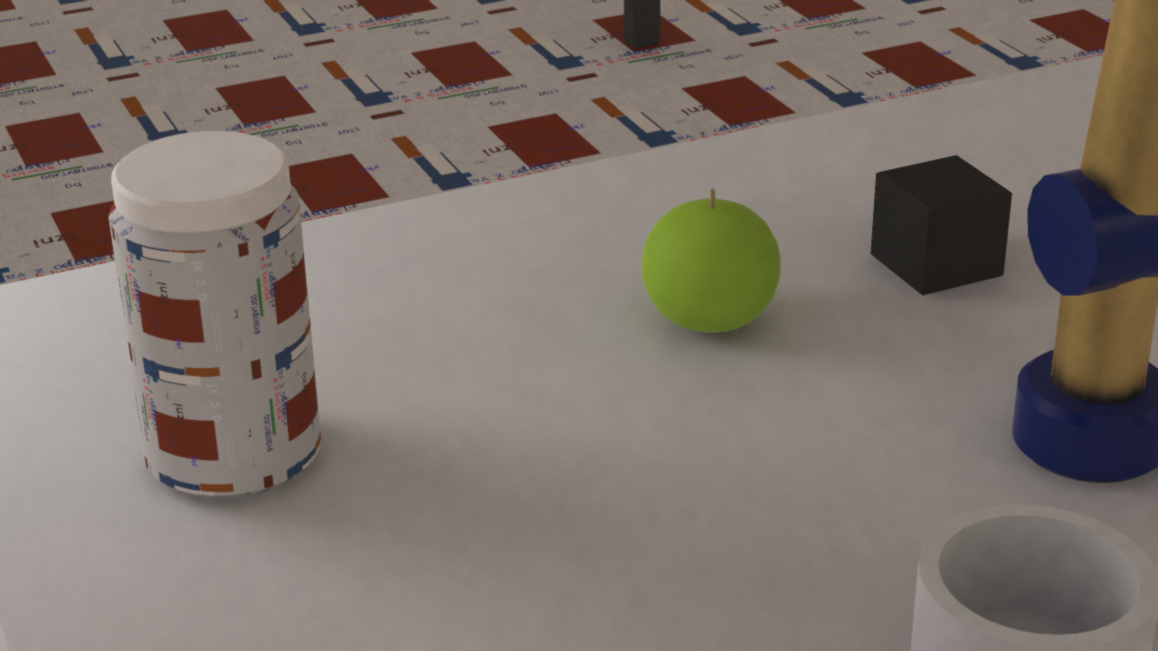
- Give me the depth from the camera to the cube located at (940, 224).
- 41.0 inches
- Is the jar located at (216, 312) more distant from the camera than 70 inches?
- no
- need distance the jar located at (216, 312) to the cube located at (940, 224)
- 15.5 inches
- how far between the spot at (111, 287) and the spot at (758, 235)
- 13.8 inches
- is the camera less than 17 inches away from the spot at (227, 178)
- no
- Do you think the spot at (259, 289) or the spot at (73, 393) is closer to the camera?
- the spot at (259, 289)
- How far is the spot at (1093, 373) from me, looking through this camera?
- 35.2 inches
